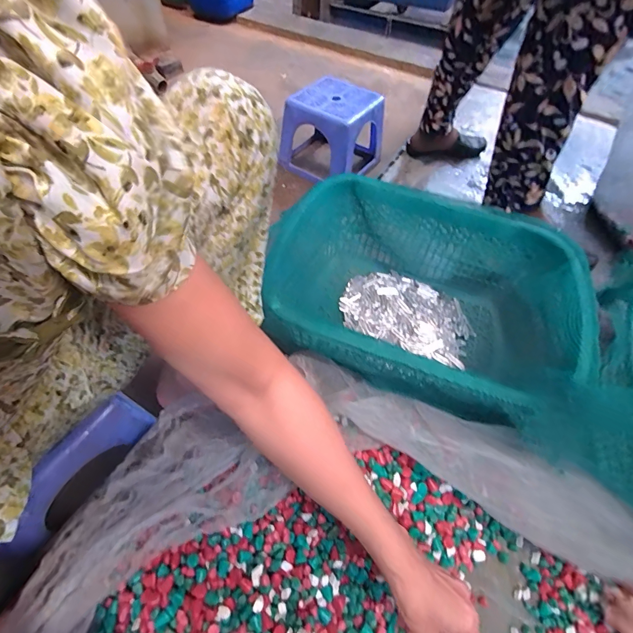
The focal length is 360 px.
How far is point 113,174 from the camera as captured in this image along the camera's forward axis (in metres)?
0.140

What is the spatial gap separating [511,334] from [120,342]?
63.2 cm

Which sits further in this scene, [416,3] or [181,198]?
[416,3]

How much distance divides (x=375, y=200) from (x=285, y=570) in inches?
23.17

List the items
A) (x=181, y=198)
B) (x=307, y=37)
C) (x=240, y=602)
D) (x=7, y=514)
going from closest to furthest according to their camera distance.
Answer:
(x=181, y=198)
(x=7, y=514)
(x=240, y=602)
(x=307, y=37)

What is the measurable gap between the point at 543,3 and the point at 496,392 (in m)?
0.547

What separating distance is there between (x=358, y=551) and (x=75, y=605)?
0.302 metres

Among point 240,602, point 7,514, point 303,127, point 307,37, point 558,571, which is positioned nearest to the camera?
point 7,514

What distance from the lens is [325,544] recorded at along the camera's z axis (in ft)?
1.485

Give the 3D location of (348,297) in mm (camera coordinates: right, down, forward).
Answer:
(61, -37, 684)

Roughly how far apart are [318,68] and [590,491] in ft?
6.535

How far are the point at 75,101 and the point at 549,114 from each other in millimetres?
687

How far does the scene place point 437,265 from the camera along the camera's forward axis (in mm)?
704

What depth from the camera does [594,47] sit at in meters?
0.509

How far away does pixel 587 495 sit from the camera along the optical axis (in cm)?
41.8

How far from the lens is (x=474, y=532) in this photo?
48.4 cm

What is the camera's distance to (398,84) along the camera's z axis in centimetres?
158.8

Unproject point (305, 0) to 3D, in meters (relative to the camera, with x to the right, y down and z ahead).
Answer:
(-0.067, -1.952, 2.230)

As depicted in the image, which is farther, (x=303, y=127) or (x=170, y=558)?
(x=303, y=127)

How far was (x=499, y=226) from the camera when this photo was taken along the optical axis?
0.625 m

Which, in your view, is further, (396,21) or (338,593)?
(396,21)

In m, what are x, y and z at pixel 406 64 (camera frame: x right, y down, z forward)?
(0.414, -1.162, 1.669)

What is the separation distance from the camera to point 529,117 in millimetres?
596
